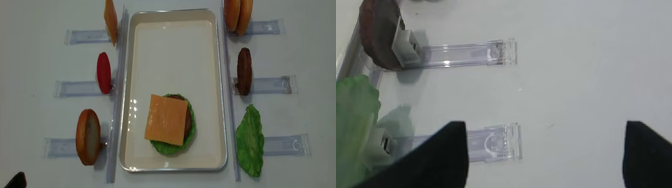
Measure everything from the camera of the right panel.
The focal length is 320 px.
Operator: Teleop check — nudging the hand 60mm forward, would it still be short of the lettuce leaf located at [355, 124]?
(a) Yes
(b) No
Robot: (a)
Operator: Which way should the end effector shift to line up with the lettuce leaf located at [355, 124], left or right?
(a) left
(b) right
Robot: (a)
